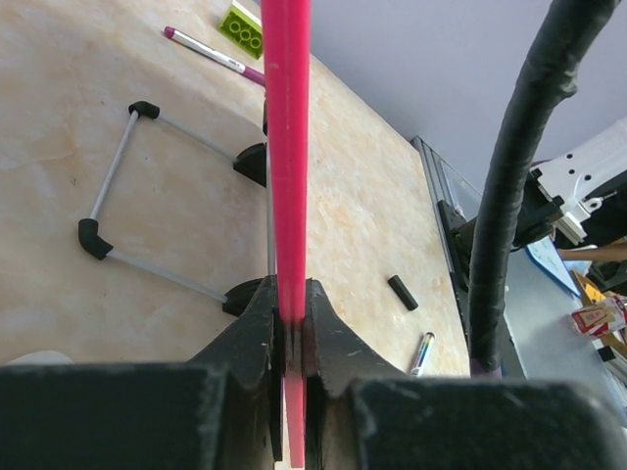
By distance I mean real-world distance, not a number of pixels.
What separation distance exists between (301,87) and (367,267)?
397mm

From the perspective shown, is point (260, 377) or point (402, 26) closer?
point (260, 377)

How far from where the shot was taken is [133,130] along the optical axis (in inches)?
12.66

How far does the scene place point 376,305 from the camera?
424 millimetres

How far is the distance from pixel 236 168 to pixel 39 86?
16.3cm

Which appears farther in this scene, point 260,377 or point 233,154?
point 233,154

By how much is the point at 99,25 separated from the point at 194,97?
100 millimetres

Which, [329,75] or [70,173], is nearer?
[70,173]

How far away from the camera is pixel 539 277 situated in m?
0.911

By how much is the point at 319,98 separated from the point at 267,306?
568 mm

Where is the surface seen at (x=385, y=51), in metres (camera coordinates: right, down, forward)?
(0.131, -0.337, 0.781)

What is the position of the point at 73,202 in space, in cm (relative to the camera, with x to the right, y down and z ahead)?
(-14.6, -2.0, 25.0)

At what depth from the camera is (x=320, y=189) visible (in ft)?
1.566

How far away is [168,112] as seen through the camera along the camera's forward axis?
1.196ft

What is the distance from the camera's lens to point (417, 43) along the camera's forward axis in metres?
0.773

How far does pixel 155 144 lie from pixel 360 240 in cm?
24.2

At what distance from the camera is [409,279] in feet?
1.652

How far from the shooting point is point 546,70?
0.075m

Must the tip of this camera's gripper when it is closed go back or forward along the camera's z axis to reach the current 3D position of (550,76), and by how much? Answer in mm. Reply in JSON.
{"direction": "back", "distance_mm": 74}

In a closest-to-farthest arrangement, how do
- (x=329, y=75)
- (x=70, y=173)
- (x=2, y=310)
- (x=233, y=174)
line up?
(x=2, y=310), (x=70, y=173), (x=233, y=174), (x=329, y=75)

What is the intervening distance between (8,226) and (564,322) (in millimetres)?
927

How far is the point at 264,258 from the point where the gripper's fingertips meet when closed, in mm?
199

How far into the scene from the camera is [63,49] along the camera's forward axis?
0.318 metres

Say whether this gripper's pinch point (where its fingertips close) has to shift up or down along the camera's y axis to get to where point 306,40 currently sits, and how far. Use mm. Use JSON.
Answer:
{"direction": "up", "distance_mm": 47}

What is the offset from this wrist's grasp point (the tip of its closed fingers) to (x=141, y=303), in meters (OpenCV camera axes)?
(-0.094, 0.021, 0.097)

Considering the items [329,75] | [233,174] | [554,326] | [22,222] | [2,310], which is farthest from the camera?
[554,326]

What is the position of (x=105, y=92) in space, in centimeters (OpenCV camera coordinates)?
(-16.4, -11.2, 32.3)
